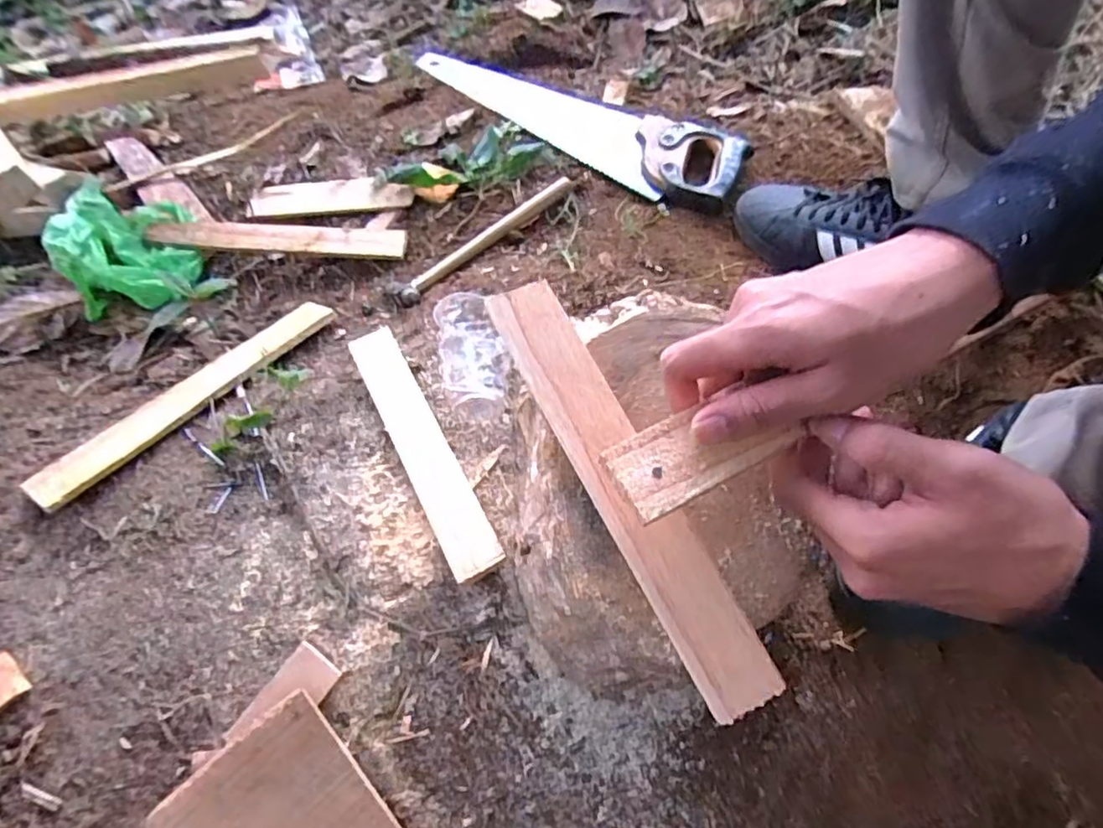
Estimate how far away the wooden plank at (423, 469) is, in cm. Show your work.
Endpoints: (364, 336), (484, 573)
Physical size ≈ 21.1 cm
Apparent size = sqrt((484 - 364)^2 + (573 - 336)^2) = 266 px
Focal length ≈ 620 px
Distance from the camera = focal length * physical size / apparent size = 620 * 21.1 / 266 = 49.2 cm
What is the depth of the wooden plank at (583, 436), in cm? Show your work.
Endpoints: (516, 287), (756, 709)
Physical size ≈ 25.3 cm
Apparent size = sqrt((756 - 516)^2 + (709 - 287)^2) = 485 px
Distance from the camera = focal length * physical size / apparent size = 620 * 25.3 / 485 = 32.3 cm
